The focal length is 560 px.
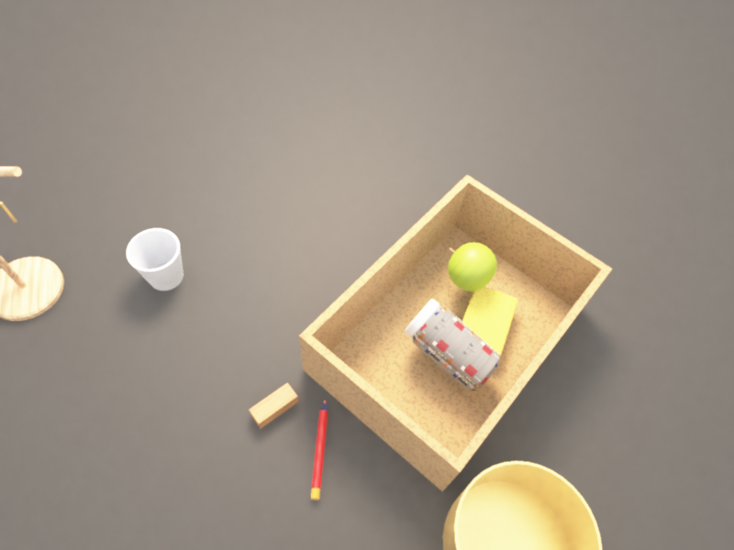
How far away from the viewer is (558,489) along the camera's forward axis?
0.70 m

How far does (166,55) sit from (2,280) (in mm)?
581

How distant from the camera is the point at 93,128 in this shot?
3.492 feet

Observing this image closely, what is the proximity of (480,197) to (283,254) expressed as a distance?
13.21 inches

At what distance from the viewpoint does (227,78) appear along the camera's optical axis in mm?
1157

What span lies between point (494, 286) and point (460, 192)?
168 millimetres

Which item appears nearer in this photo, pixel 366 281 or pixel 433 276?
pixel 366 281

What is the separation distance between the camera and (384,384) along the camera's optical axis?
2.724 feet

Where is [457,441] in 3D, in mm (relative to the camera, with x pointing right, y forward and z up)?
(127, 793, -234)

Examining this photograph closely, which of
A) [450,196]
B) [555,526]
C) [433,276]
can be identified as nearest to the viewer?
[555,526]

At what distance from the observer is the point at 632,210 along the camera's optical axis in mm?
1034

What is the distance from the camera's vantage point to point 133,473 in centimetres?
75.0

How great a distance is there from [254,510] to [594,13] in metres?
1.31

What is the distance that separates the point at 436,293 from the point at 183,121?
23.45 inches

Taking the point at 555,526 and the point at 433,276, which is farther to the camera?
the point at 433,276

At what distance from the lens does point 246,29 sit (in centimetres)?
124.1

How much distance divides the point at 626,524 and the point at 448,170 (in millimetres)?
642

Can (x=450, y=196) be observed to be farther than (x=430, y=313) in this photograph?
Yes

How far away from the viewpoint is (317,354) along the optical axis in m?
0.73

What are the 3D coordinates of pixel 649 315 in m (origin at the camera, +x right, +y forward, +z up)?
(0.460, 0.919, -0.067)

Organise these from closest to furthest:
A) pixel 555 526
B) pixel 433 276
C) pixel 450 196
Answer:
pixel 555 526, pixel 450 196, pixel 433 276

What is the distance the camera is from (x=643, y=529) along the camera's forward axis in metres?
0.75

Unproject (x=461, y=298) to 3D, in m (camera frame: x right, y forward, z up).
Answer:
(0.154, 0.914, -0.038)
